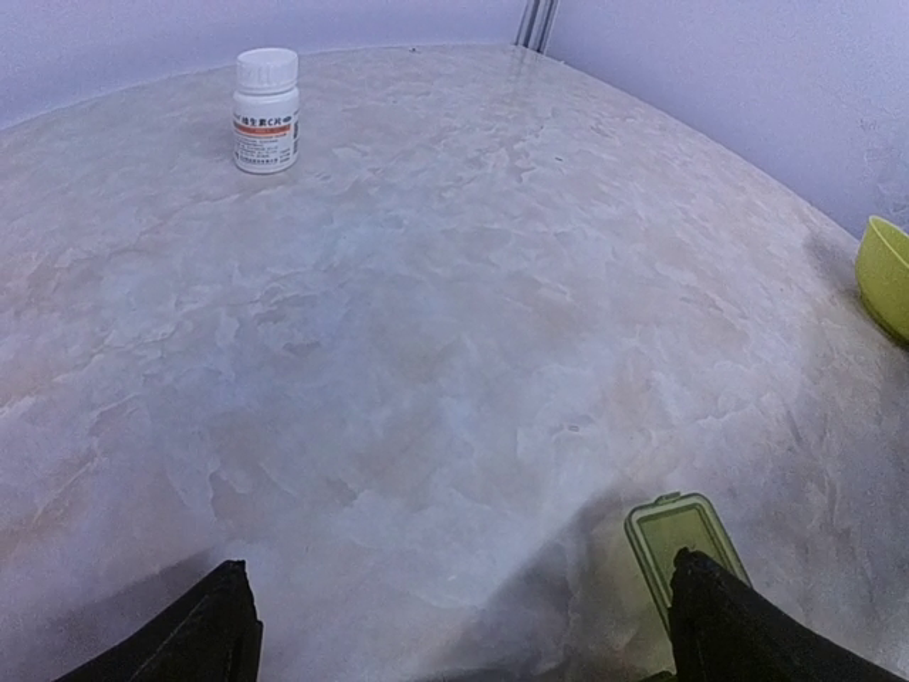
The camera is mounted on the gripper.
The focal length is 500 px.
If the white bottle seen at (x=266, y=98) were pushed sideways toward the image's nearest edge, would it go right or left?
left
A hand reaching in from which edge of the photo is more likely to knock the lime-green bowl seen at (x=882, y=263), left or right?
right
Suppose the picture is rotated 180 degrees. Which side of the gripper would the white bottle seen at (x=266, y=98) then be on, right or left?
right
